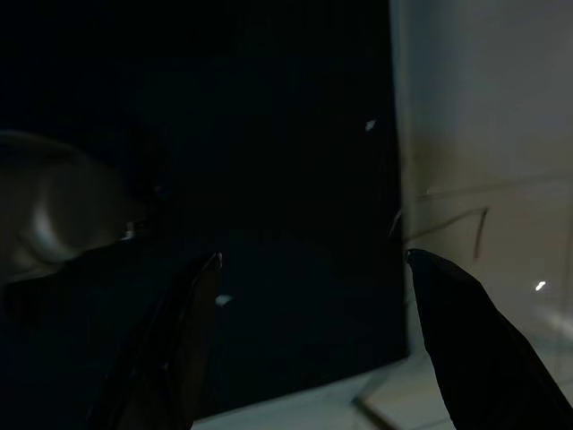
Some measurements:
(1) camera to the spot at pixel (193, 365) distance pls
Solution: It's about 7.8cm away.
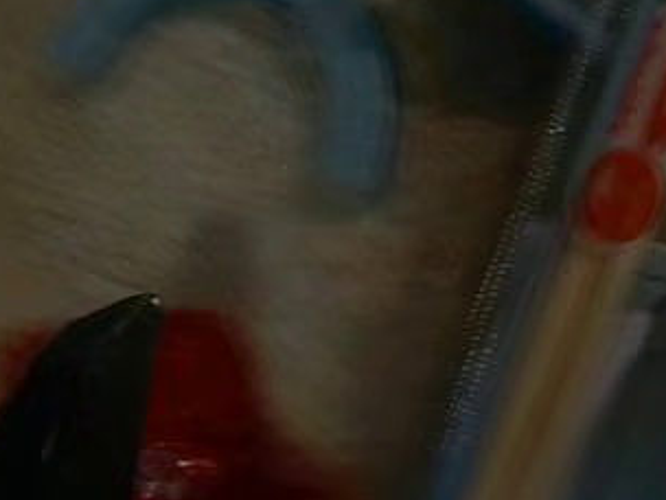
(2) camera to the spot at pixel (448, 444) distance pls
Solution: It's about 10.8cm away.
